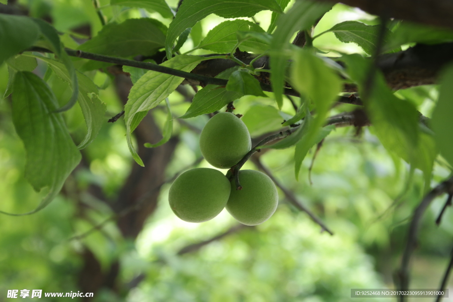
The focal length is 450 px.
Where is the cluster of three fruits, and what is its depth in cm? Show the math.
Pixel: (216, 186)
Edge pixels: (221, 211), (224, 112)
Span in pixels = sqrt((224 - 221)**2 + (211 - 112)**2) = 99 px
Actual span ~ 5.5 cm
Depth = focal length * actual span / span in pixels = 450 * 5.5 / 99 = 25.0 cm
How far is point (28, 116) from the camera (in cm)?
21.8
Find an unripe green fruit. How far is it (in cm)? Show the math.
Pixel: (199, 194)
Edge pixels: (170, 207), (228, 181)
Span in pixels = sqrt((228 - 170)**2 + (207 - 181)**2) = 64 px
Actual span ~ 3.5 cm
Depth = focal length * actual span / span in pixels = 450 * 3.5 / 64 = 24.6 cm
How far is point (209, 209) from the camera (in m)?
0.245
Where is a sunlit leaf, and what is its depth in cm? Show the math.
Pixel: (153, 94)
Edge pixels: (127, 139), (183, 55)
Span in pixels = sqrt((183 - 127)**2 + (139 - 55)**2) = 101 px
Actual span ~ 5.1 cm
Depth = focal length * actual span / span in pixels = 450 * 5.1 / 101 = 22.7 cm
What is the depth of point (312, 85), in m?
0.148
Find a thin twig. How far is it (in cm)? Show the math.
Pixel: (163, 69)
Edge pixels: (29, 49), (348, 103)
Span in pixels = sqrt((348 - 29)**2 + (103 - 49)**2) = 324 px
Actual span ~ 14.6 cm
Depth = focal length * actual span / span in pixels = 450 * 14.6 / 324 = 20.3 cm
